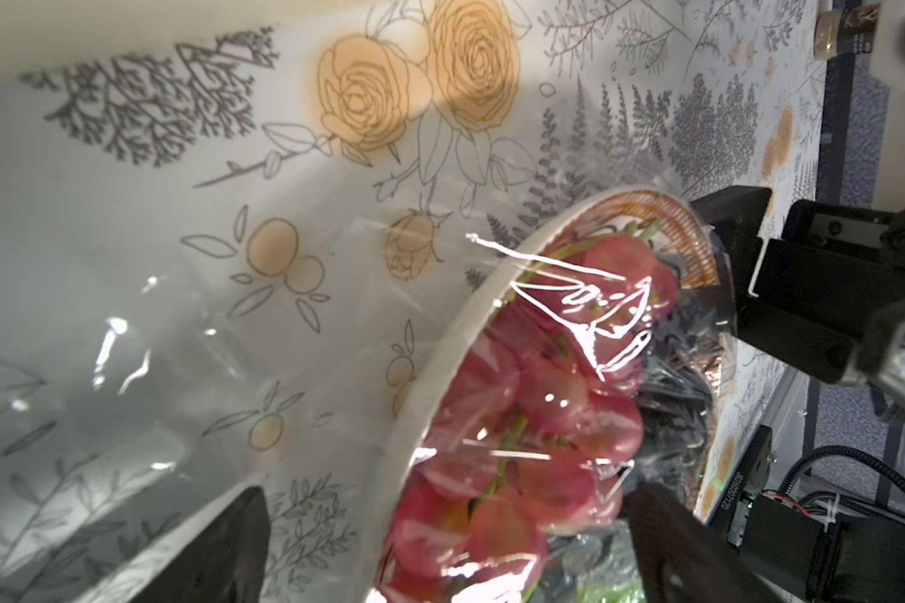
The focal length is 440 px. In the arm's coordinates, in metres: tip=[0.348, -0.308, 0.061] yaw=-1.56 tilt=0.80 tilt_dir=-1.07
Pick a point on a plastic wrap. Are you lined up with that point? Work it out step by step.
Plastic wrap: pixel (632, 319)
Where the gripper would land if it went straight down: (358, 435)
Gap right in the image ~ 0.056 m
Gap up in the image ~ 0.030 m
Image right, in the arm's axes = (cos(yaw), sin(yaw)) = (cos(-1.56), sin(-1.56)) = (0.011, -1.000)
Image up, in the arm's axes = (-sin(yaw), cos(yaw)) = (1.000, 0.011)
Move = gap right * image right + gap up * image up = 0.056 * (0.011, -1.000) + 0.030 * (1.000, 0.011) = (0.031, -0.056) m
Goal = tip + move = (0.348, -0.308) + (0.031, -0.056) = (0.379, -0.364) m
Distance to move = sqrt(0.031**2 + (-0.056)**2) = 0.064 m
Lined up (within 0.02 m)? 0.064 >= 0.02, so no
